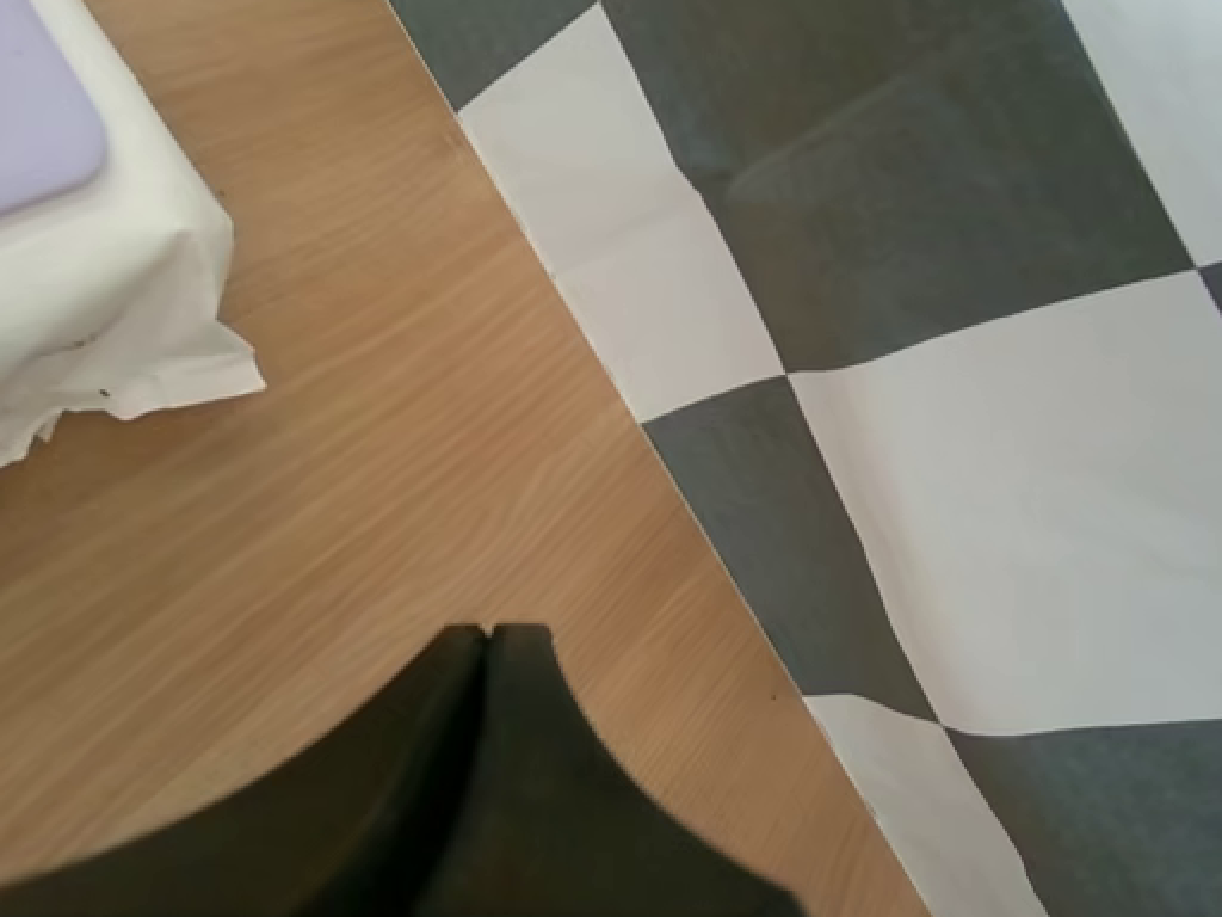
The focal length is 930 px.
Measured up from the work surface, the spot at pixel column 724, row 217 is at 3.7 inches.
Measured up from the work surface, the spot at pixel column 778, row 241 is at 4.5 inches.
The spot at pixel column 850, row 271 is 5.5 inches above the work surface.
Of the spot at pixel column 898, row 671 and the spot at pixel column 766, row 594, the spot at pixel column 766, row 594 is lower.
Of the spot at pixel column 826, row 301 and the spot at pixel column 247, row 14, the spot at pixel column 247, row 14 is lower.
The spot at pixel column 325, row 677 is 0.0 inches above the work surface.
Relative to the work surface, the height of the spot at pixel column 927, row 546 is 4.6 inches.
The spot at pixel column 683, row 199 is 3.1 inches above the work surface.
